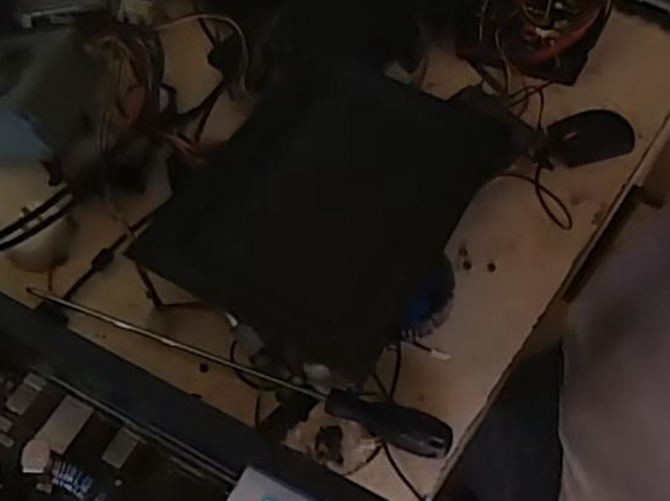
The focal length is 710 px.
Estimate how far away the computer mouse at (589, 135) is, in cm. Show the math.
Opposite edges: (542, 150), (632, 127)
Physical size across the view ~ 10.1 cm
Size in pixels = sqrt((632 - 542)**2 + (150 - 127)**2) = 93 px
Distance = focal length * physical size / size in pixels = 710 * 10.1 / 93 = 77.1 cm
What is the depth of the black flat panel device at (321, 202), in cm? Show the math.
Opposite edges: (412, 85), (254, 332)
Physical size across the view ~ 28.0 cm
Size in pixels = sqrt((412 - 254)**2 + (332 - 85)**2) = 293 px
Distance = focal length * physical size / size in pixels = 710 * 28.0 / 293 = 67.8 cm
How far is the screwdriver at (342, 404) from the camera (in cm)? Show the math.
Opposite edges: (43, 295), (446, 456)
Physical size across the view ~ 37.5 cm
Size in pixels = sqrt((446 - 43)**2 + (456 - 295)**2) = 434 px
Distance = focal length * physical size / size in pixels = 710 * 37.5 / 434 = 61.3 cm
